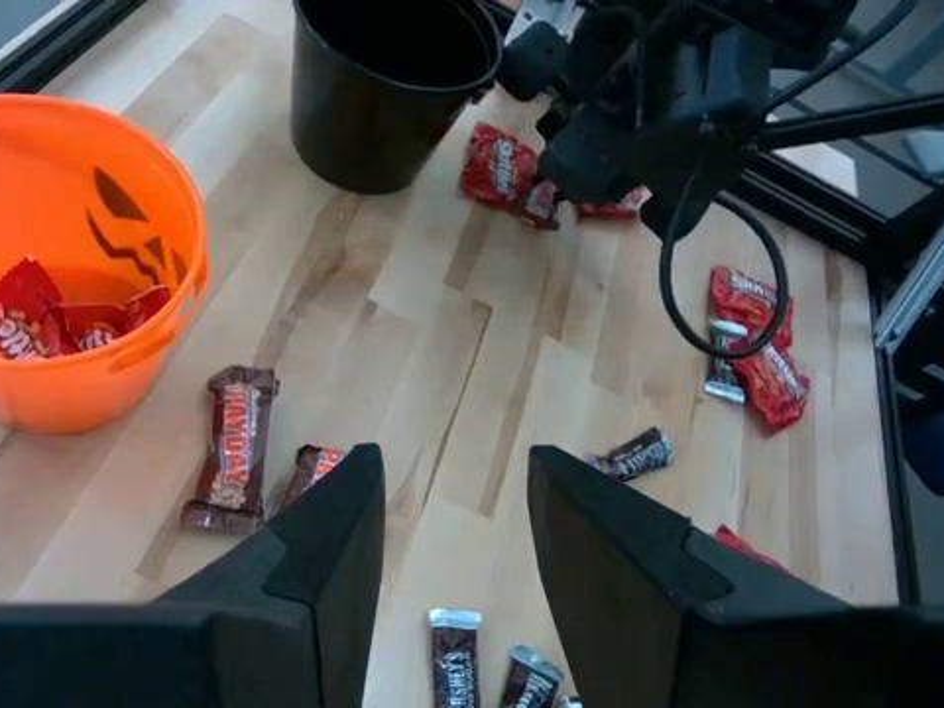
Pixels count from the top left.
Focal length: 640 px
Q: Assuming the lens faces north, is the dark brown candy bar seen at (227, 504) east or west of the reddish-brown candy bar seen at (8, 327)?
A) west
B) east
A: B
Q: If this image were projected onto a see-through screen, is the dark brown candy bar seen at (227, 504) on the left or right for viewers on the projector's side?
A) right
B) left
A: B
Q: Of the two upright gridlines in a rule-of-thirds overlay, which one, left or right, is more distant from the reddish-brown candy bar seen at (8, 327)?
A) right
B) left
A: A
